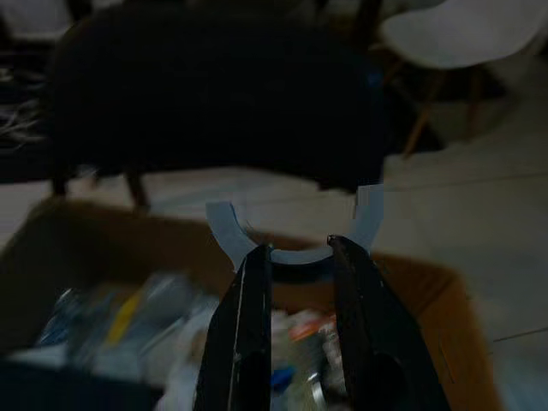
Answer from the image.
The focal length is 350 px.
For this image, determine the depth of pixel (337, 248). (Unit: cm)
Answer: 9.8 cm
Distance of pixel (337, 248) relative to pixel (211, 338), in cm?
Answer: 4.3 cm
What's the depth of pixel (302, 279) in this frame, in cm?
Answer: 11.2 cm
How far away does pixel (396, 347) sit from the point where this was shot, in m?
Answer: 0.066 m
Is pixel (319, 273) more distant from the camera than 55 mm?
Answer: Yes
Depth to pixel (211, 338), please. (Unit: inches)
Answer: 2.8 in
